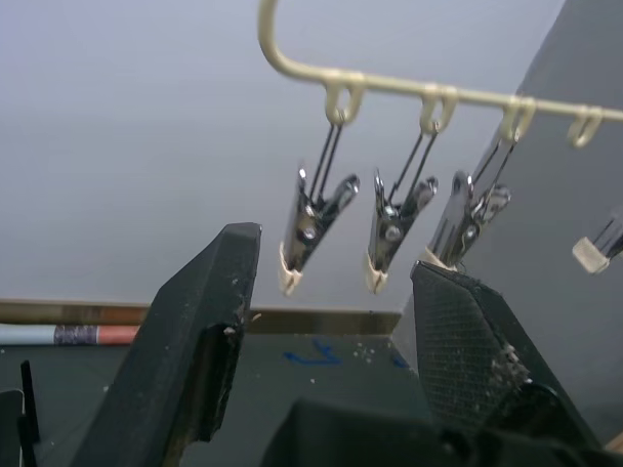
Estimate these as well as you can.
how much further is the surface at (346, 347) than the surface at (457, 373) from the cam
37.3 inches

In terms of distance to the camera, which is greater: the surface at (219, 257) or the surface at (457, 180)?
the surface at (457, 180)

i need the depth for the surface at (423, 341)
3.7 inches

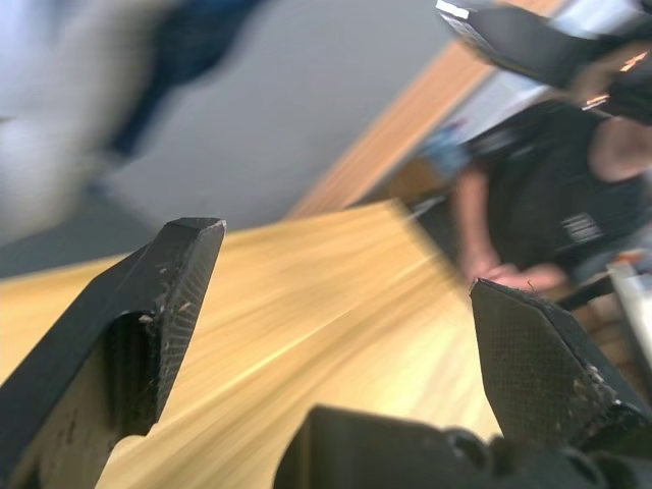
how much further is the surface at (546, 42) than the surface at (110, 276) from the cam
3.8 inches

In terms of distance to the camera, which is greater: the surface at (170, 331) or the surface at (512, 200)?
the surface at (512, 200)

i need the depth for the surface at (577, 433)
2.6 inches

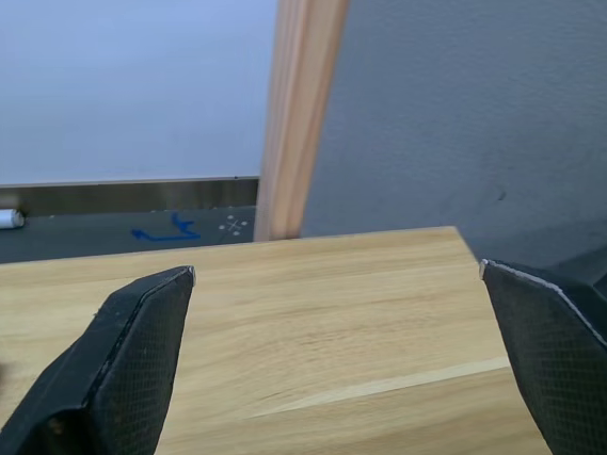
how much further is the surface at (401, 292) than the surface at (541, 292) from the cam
6.7 inches

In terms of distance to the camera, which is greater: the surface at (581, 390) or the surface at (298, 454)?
the surface at (298, 454)

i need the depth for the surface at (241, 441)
7.1 inches

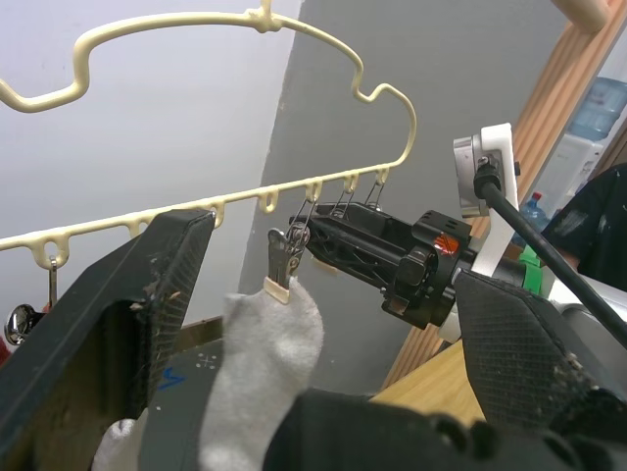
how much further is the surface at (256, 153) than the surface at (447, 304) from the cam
33.0 inches

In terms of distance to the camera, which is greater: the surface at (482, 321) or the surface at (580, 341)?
the surface at (482, 321)

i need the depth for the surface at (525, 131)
16.2 inches

